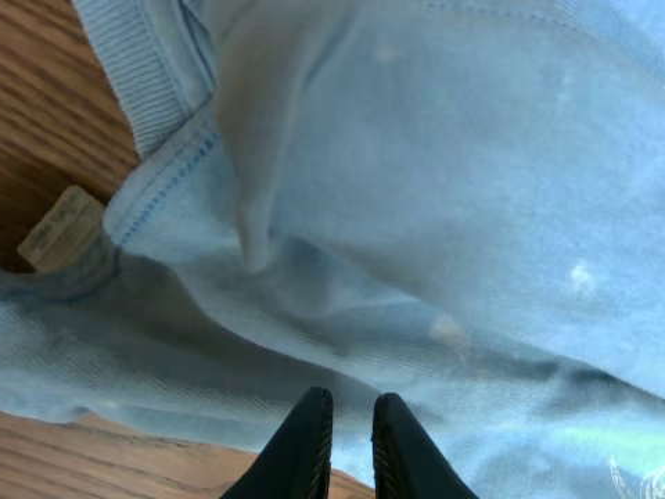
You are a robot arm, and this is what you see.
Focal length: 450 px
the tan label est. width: 0.014 m
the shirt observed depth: 0.119 m
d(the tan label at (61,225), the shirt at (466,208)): 0.107 m
